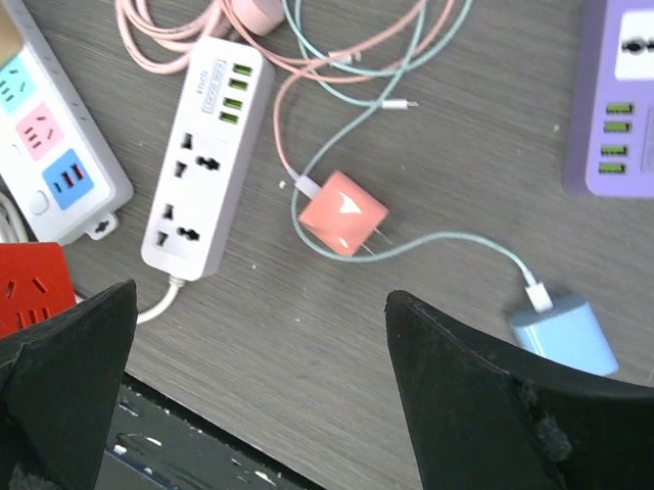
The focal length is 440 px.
[request] Coming at the pastel power strip at (65, 179) from the side opposite the white power strip at (231, 74): is that the right or left in the camera image?
[reply] Left
[request] If a tool sweeps the pastel power strip at (65, 179) leftward in the camera image, does the pastel power strip at (65, 179) get closer to the white power strip at (231, 74)?
[reply] No
